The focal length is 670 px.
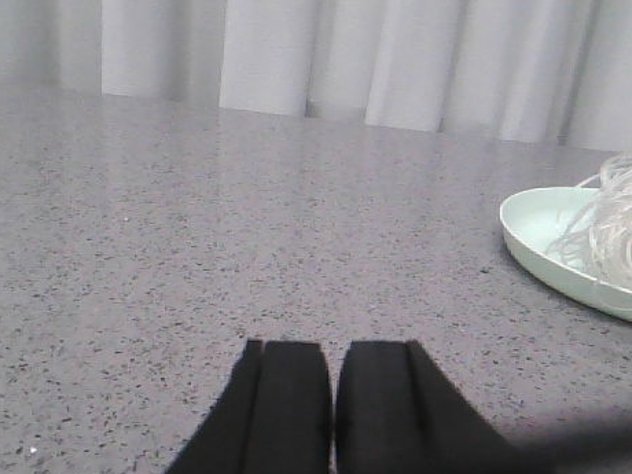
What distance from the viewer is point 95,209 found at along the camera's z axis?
0.422 meters

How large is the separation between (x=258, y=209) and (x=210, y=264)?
92 mm

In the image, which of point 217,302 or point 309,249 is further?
point 309,249

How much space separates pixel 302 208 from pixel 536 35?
1.182 feet

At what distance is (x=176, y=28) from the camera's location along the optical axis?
2.345 feet

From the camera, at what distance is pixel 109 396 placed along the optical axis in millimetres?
254

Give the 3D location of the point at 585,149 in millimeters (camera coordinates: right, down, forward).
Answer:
(298, -97, 736)

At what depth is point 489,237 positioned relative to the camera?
441 millimetres

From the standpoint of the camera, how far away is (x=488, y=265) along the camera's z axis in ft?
1.306

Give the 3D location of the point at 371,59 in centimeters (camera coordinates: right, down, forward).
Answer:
(5.8, -18.6, 70.4)

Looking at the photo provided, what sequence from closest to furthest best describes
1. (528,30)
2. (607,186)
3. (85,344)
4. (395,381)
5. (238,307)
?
(395,381)
(85,344)
(238,307)
(607,186)
(528,30)

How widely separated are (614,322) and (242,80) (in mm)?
475

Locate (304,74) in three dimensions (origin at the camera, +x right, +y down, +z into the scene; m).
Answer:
(-0.012, -0.171, 0.712)

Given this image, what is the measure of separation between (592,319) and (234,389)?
294 millimetres

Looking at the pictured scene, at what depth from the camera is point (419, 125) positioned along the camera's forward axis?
2.347ft

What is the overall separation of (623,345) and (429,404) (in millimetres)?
268

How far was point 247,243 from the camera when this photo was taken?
1.296ft

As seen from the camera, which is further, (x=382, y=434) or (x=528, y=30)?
(x=528, y=30)

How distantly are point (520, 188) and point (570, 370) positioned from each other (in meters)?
0.276

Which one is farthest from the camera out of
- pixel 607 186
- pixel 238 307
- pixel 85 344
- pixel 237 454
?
pixel 607 186

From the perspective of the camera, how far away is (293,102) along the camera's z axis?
28.31 inches

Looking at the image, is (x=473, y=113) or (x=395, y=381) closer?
(x=395, y=381)

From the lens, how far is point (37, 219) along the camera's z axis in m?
0.400
